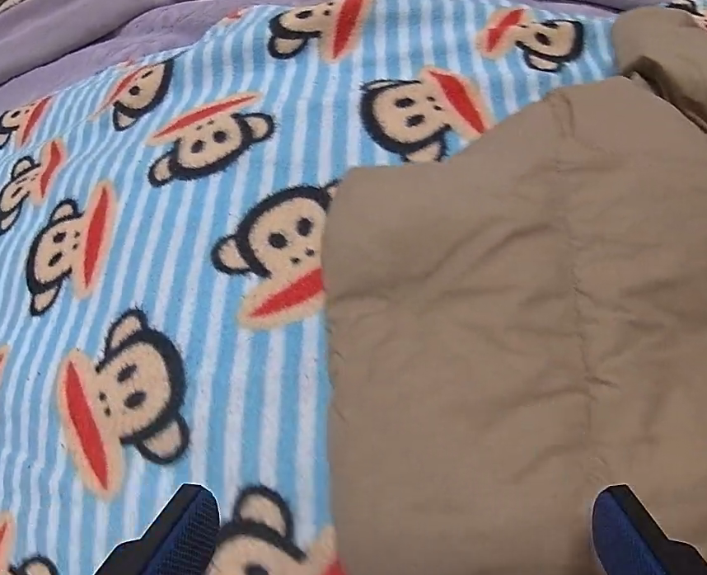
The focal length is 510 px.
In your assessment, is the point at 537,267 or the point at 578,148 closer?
the point at 537,267

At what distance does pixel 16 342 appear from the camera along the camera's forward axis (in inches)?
9.49

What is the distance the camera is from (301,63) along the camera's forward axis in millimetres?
316

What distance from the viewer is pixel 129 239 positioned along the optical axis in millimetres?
260

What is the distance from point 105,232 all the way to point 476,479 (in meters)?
0.237

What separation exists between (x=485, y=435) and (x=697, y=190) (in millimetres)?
137

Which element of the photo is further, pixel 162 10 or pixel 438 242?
pixel 162 10

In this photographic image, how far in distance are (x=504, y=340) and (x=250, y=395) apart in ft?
0.348

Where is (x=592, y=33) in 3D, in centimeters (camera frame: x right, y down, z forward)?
(15.6, -18.0, 29.1)

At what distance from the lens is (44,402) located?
0.216 meters

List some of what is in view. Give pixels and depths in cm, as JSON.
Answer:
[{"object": "blanket", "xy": [12, 298], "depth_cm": 26.1}]

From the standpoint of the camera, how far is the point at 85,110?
351 mm

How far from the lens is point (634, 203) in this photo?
17.2cm

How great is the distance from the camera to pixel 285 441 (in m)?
0.194

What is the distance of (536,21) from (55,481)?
15.77 inches

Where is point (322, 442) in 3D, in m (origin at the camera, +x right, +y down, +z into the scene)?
(-0.013, 0.060, 0.192)

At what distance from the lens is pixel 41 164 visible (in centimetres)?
32.6

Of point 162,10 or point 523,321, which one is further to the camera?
point 162,10
